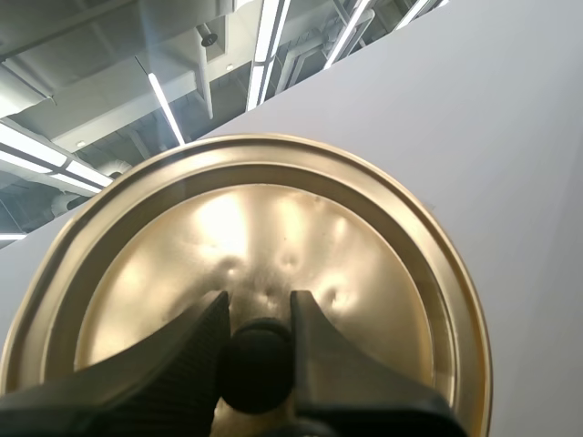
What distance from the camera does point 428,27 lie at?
25.6 cm

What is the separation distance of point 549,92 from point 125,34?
1.286ft

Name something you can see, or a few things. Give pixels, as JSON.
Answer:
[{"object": "lid", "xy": [273, 238]}]

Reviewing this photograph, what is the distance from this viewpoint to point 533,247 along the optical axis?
0.275 meters

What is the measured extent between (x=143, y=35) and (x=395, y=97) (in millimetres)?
276

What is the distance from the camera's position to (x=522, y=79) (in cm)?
27.3

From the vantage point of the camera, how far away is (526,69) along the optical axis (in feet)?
0.899

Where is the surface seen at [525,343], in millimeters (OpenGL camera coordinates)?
(176, -100, -270)

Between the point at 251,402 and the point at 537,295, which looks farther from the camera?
the point at 537,295

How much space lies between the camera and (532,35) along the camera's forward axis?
0.913 ft

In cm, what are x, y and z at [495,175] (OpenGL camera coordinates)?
(15.0, 2.9, -26.5)

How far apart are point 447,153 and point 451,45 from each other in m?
0.081

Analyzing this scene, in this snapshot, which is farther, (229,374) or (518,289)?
(518,289)

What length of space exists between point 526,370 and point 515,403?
26 mm

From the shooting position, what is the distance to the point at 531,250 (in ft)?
0.901

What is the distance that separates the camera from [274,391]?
10.4 cm

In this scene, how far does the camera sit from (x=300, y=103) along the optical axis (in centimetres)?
23.1

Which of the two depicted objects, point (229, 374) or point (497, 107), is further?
point (497, 107)
